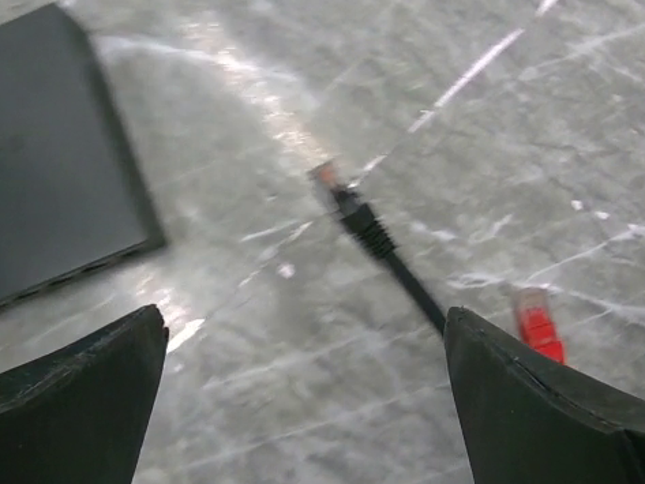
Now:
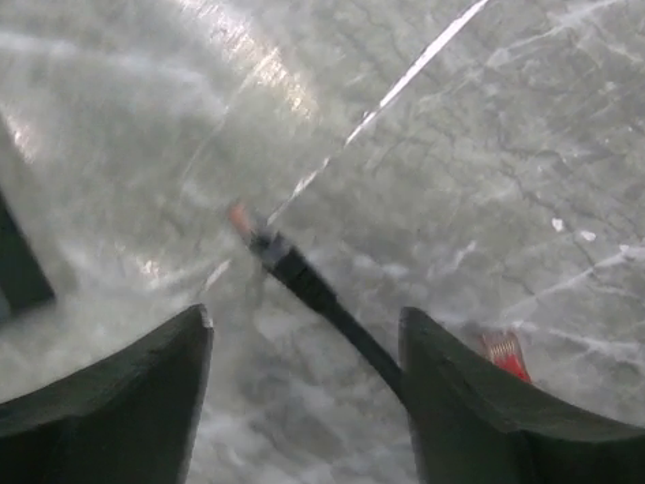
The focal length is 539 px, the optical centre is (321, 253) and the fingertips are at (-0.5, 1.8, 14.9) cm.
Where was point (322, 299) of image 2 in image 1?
[386, 249]
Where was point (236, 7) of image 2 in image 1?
[329, 30]
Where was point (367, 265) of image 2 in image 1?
[421, 230]
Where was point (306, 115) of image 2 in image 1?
[377, 110]
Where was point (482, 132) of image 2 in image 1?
[515, 130]
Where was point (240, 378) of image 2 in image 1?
[311, 319]
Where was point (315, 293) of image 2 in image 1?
[380, 243]
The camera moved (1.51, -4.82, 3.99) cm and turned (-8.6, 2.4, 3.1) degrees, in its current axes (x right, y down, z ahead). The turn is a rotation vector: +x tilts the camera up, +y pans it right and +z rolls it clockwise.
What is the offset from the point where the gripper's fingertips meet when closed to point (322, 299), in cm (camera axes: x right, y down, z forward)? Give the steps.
Match in image 1: (386, 249)
Lens distortion: small
With the camera's turn undone = (386, 249) rotated by (8.6, -2.4, -3.1) degrees = (361, 165)
Disparity in y = 165 - 299 = -134 px
Pixels from centre = 165 - 253 = -88 px
Depth = (focal length × move down - pixels from centre × move ahead) / disparity = (539 × (-4.82) - (-88) × 3.99) / (-134) = (-2597.98 - (-351.12)) / (-134) = -2246.86 / (-134) = 16.8 cm
Right of the camera = (x - centre x) × depth / focal length = (322 - 321) × 16.8 / 539 = 0.0 cm
Down from the camera = (y - centre y) × depth / focal length = (299 - 253) × 16.8 / 539 = 1.4 cm
Offset = (right, down, depth) - fingertips = (0.0, 1.4, 16.8) - (-0.5, 1.8, 14.9) = (0.5, -0.4, 1.9) cm
Would closing now pinch that exact spot? no
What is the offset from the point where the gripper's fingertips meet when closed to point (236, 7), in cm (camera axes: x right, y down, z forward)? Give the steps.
Match in image 1: (329, 30)
Lens distortion: small
With the camera's turn undone = (329, 30) rotated by (8.6, -2.4, -3.1) degrees = (291, -72)
Disparity in y = -72 - 7 = -79 px
Pixels from centre = -72 - 253 = -325 px
Depth = (focal length × move down - pixels from centre × move ahead) / disparity = (539 × (-4.82) - (-325) × 3.99) / (-79) = (-2597.98 - (-1296.75)) / (-79) = -1301.23 / (-79) = 16.5 cm
Right of the camera = (x - centre x) × depth / focal length = (236 - 321) × 16.5 / 539 = -2.6 cm
Down from the camera = (y - centre y) × depth / focal length = (7 - 253) × 16.5 / 539 = -7.5 cm
Offset = (right, down, depth) - fingertips = (-2.6, -7.5, 16.5) - (-0.5, 1.8, 14.9) = (-2.1, -9.3, 1.6) cm
Would closing now pinch that exact spot? no
